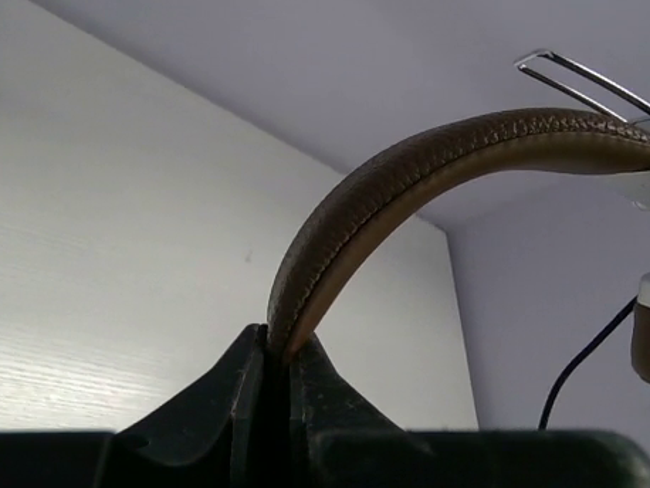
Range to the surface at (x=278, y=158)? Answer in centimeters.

Around 72.3 centimeters

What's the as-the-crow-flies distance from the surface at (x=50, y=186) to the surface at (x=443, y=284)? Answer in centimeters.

Around 64.1 centimeters

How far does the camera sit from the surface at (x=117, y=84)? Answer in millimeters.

Around 567 millimeters

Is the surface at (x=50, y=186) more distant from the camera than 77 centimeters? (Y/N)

N

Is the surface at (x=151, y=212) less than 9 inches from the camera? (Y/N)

N

